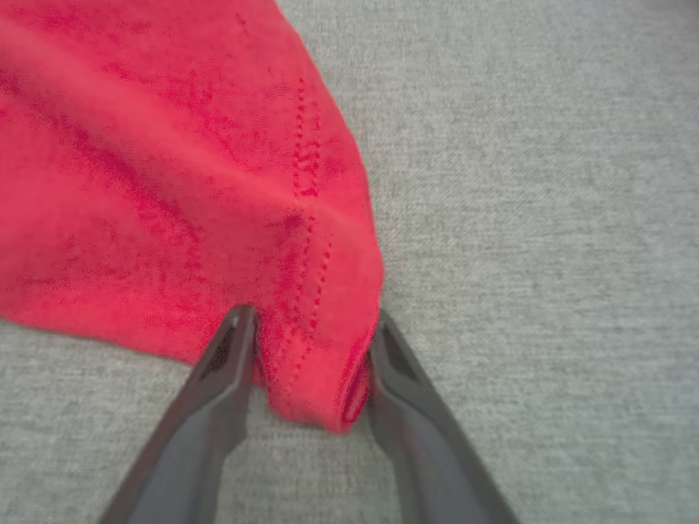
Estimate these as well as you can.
Which object lies further away from the lens, pixel [261, 23] or pixel [313, 475]?
(A) pixel [261, 23]
(B) pixel [313, 475]
A
Which object lies further away from the lens, pixel [214, 128] or pixel [325, 77]?
(A) pixel [214, 128]
(B) pixel [325, 77]
B
Tell me how far into the scene pixel [194, 355] sits, measured from the camera.
(A) 15.3 cm
(B) 24.1 cm
(C) 9.7 cm
(D) 37.9 cm
C
How far back from the lens is pixel [47, 50]?
(A) 15.1 cm
(B) 10.4 cm
(C) 7.2 cm
(D) 21.8 cm
B
Does pixel [680, 478] sit beyond the 20 cm mark from the camera?
(A) No
(B) Yes
A
